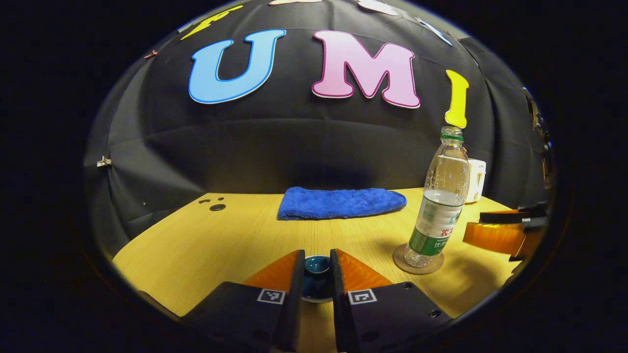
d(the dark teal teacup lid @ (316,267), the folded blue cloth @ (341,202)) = 31.9 centimeters.
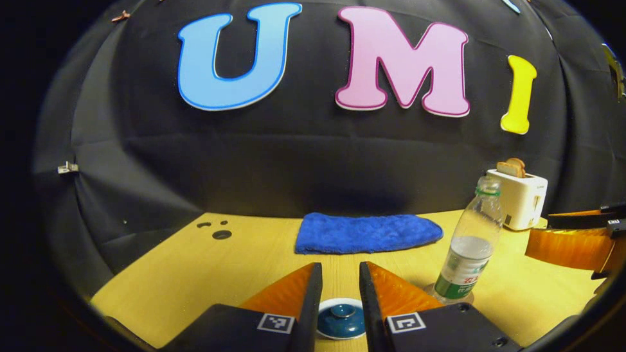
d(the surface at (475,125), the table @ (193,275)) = 77.7 centimeters.
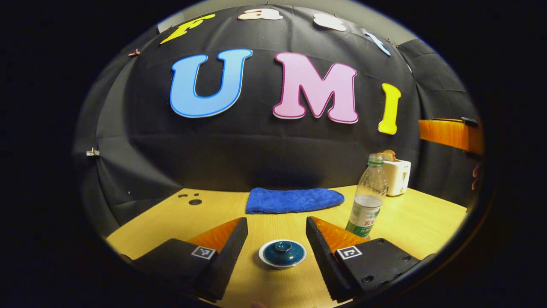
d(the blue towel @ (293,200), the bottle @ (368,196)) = 30.9 centimeters.
